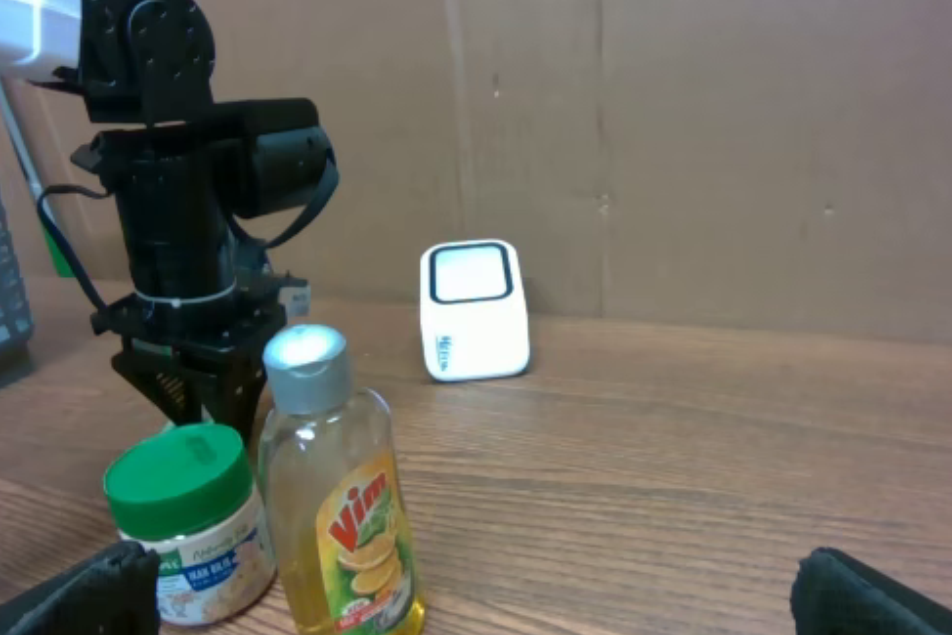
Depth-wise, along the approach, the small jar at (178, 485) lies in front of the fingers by 17.0 cm.
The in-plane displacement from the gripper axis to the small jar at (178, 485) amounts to 14.9 cm left and 11.2 cm down.
